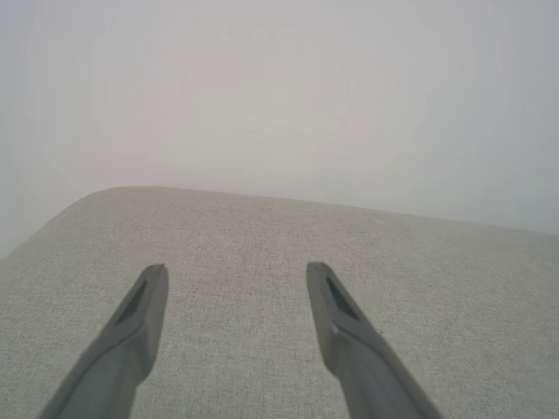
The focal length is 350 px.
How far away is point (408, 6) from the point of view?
561 mm

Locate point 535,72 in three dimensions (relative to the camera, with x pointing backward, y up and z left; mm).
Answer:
(-615, 227, -422)

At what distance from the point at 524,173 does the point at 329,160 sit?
36.5 cm

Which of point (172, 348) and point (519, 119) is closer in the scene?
point (172, 348)

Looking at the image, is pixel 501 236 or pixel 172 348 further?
pixel 501 236

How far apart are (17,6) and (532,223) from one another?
103.6 centimetres

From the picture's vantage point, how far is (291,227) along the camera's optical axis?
16.15 inches

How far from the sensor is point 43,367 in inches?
8.78

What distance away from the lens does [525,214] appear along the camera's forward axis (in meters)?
0.737

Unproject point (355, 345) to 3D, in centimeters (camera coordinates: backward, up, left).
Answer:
(-7.8, -3.0, -1.6)

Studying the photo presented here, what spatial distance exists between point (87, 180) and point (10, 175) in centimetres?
17.4

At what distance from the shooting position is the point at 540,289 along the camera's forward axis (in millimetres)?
343

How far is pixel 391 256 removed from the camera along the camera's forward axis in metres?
0.371

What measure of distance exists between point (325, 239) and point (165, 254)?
17.2 centimetres

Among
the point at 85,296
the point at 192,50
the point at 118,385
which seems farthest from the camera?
the point at 192,50

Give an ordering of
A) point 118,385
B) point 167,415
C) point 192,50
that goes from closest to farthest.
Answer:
point 118,385
point 167,415
point 192,50

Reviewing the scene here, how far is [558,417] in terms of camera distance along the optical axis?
0.237 meters

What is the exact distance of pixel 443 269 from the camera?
0.359 metres

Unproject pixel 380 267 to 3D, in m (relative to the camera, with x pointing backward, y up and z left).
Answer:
(-0.354, -0.058, -0.097)

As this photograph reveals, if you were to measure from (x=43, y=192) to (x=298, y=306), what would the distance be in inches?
26.68

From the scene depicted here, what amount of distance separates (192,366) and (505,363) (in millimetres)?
227

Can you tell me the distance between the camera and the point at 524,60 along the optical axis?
0.606m
